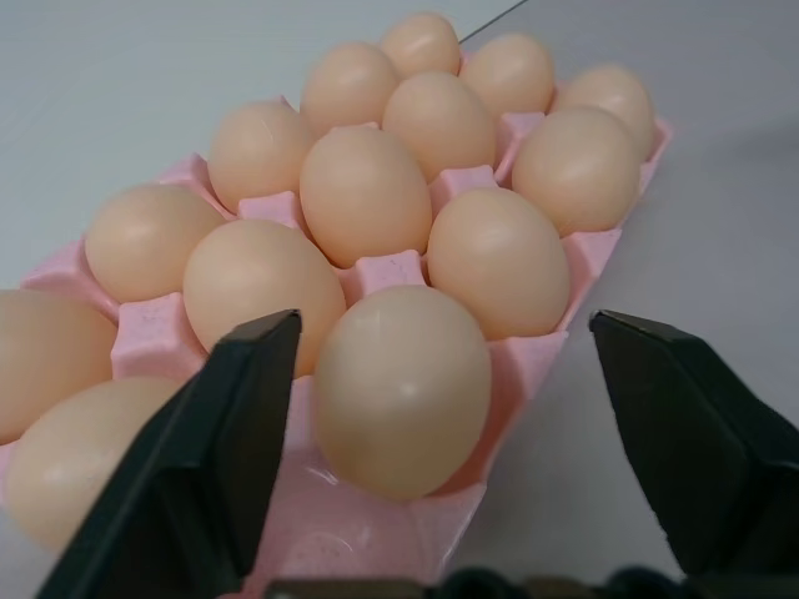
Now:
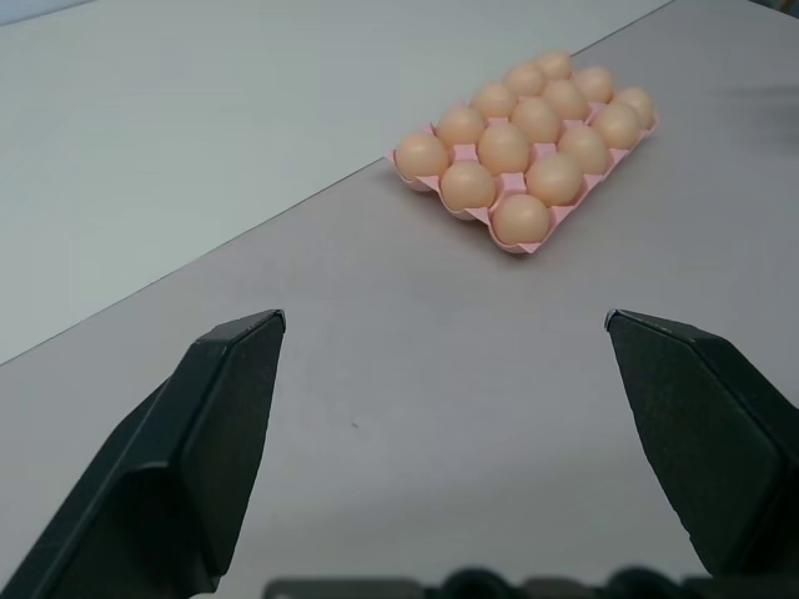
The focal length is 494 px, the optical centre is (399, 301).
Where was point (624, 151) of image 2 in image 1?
[610, 233]
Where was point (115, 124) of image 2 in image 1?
out of view
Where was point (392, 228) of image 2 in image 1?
out of view
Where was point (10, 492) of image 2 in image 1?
out of view
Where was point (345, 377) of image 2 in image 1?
out of view
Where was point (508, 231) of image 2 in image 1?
out of view
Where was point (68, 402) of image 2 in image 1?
out of view
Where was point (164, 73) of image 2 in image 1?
out of view
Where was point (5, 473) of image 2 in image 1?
out of view
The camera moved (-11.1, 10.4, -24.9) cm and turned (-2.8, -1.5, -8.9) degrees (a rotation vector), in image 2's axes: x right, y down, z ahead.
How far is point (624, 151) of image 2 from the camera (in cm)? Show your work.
In image 1: (610, 233)
Lens distortion: small
With the camera's turn undone = (610, 233) rotated by (2.8, 1.5, 8.9) degrees = (637, 243)
Parallax in y = 243 - 151 = 92 px
Pixels from centre = 243 - 301 = -58 px
Depth = (focal length · move down - pixels from centre · move ahead) / parallax = (494 · 10.4 - (-58) · (-24.9)) / 92 = (5137.6 - 1444.2) / 92 = 3693.4 / 92 = 40.1 cm
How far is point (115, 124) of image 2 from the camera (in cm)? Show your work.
In image 1: out of view, so can't triangulate
Depth ≈ 41.8 cm
